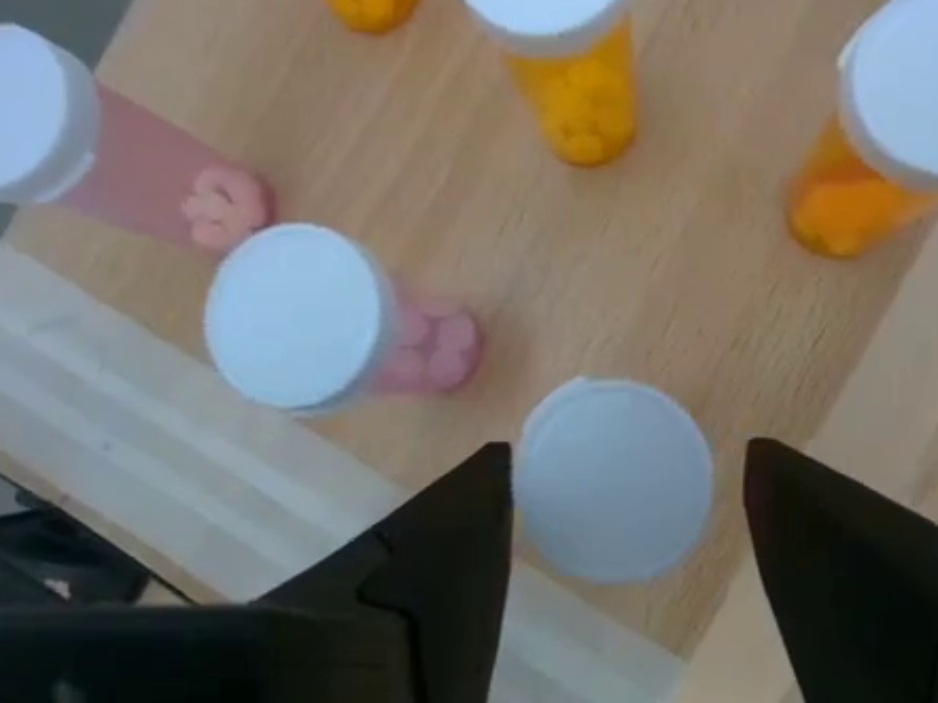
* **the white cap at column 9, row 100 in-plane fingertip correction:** Left 10 centimetres, up 6 centimetres
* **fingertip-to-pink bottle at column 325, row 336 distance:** 5 centimetres
